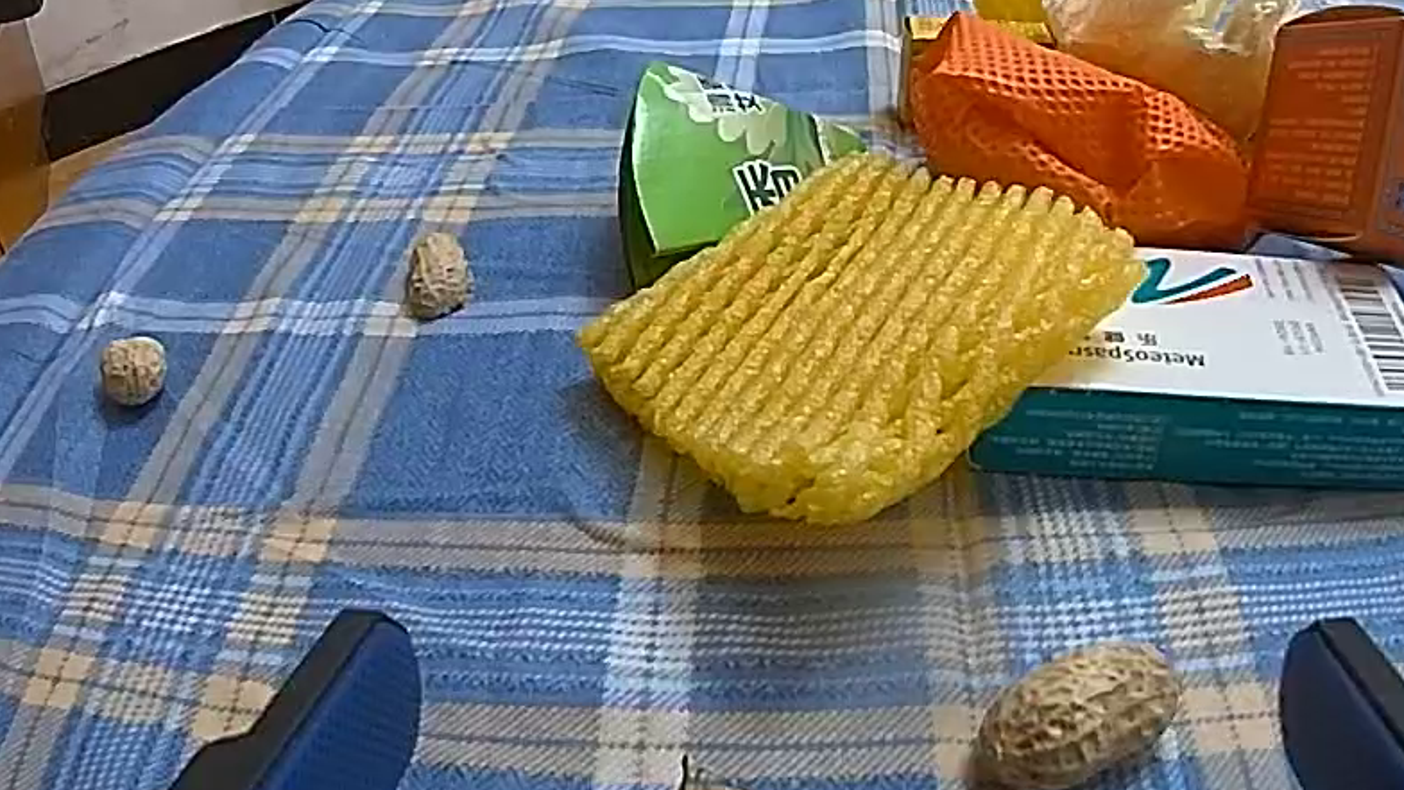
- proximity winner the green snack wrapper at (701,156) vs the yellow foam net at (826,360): the yellow foam net
